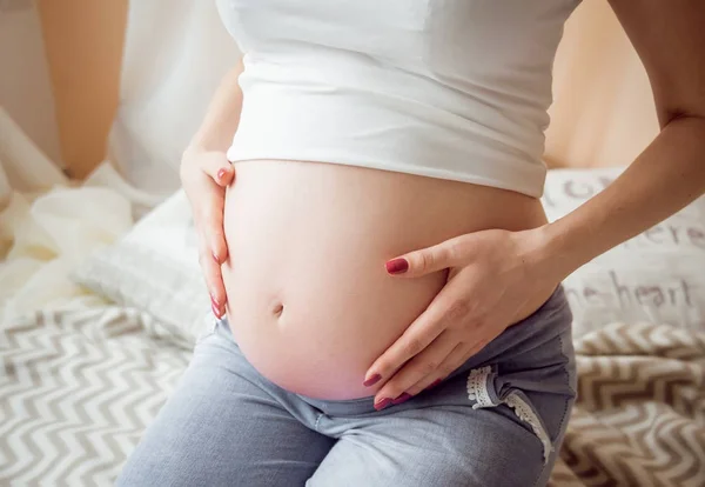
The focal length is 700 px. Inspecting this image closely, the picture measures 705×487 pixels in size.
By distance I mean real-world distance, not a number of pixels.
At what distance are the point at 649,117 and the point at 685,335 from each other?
413mm

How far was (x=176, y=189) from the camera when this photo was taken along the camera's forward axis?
1.58m

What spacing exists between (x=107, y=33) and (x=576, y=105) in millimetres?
1026

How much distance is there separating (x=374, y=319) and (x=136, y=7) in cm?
100

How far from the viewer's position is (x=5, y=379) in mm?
1034

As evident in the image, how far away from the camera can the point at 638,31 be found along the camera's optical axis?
2.12 ft

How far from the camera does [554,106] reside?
1326 mm

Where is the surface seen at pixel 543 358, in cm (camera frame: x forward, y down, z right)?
(73, 12, 20)

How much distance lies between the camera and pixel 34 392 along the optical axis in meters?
1.02

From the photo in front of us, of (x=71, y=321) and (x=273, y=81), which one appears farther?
(x=71, y=321)

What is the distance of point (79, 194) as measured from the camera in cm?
147

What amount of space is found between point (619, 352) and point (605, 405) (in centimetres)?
9

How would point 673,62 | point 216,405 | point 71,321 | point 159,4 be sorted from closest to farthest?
1. point 673,62
2. point 216,405
3. point 71,321
4. point 159,4

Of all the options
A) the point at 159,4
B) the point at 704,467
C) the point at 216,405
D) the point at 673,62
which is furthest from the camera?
the point at 159,4

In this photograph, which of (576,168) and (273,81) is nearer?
(273,81)

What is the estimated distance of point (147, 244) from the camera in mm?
1275

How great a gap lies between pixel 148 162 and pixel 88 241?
0.26 metres

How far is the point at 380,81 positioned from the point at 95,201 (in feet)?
3.27

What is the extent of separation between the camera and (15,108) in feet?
5.26

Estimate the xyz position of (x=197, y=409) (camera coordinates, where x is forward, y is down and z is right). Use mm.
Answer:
(746, 177, -165)

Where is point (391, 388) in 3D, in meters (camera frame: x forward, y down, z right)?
(0.66, 0.14, 0.04)

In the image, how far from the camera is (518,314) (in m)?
0.70

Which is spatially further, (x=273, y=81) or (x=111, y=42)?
(x=111, y=42)
